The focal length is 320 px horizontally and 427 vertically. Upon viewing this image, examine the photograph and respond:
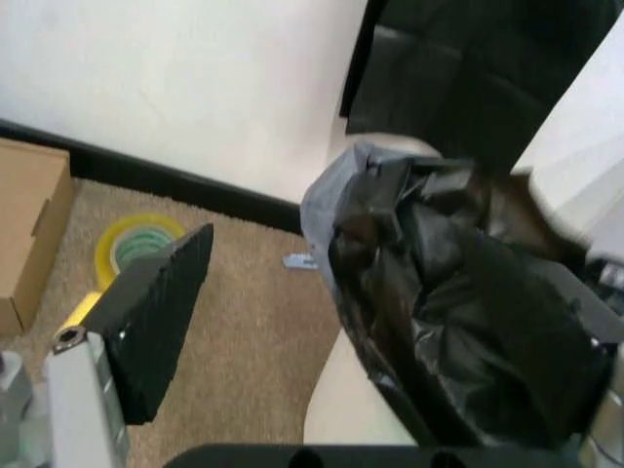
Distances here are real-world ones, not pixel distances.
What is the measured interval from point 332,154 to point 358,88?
4.38 inches

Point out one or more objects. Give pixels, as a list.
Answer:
- bag (458, 323)
- bin wall (346, 414)

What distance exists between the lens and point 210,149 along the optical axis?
516 mm

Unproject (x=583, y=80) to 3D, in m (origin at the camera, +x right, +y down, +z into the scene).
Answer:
(0.441, -0.190, 0.511)

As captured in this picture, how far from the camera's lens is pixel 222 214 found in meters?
0.582

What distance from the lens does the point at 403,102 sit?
0.473 meters

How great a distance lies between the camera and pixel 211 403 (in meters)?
0.408

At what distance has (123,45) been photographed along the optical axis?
41.6 cm

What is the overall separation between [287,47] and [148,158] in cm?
26.1

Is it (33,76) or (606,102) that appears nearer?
(33,76)

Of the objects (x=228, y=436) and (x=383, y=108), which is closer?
(x=228, y=436)

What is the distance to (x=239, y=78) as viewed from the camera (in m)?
0.458

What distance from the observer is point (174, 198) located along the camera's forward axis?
0.555 meters

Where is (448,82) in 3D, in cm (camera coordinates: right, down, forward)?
(20.2, -17.0, 46.5)

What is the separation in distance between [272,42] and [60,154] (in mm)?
324

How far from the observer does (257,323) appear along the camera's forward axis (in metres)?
0.497

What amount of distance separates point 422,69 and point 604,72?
31.8cm
